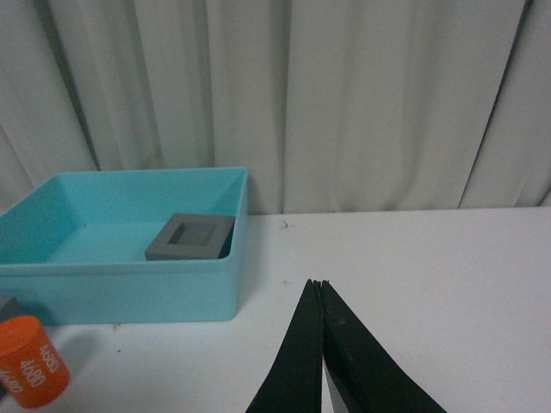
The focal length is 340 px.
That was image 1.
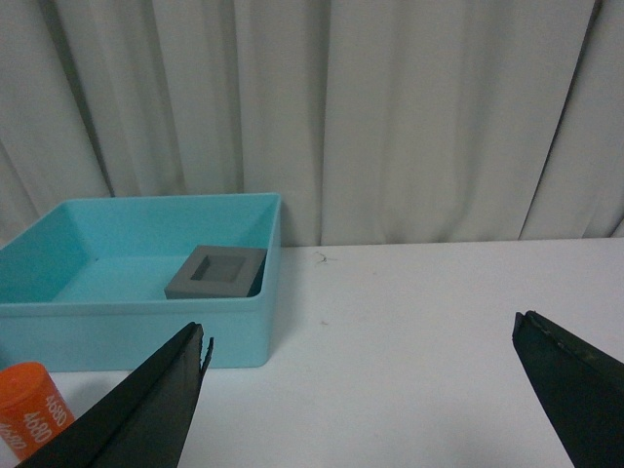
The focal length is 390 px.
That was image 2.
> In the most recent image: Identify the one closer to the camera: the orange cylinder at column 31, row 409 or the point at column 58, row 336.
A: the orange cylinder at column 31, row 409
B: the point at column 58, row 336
A
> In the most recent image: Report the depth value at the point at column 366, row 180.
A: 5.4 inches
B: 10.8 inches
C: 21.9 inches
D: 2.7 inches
C
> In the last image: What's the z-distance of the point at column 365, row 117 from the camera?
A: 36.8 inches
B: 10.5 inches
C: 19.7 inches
C
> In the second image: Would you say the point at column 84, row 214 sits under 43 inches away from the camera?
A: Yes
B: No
A
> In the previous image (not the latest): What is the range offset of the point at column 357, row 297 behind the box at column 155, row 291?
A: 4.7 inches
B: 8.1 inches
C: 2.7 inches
C
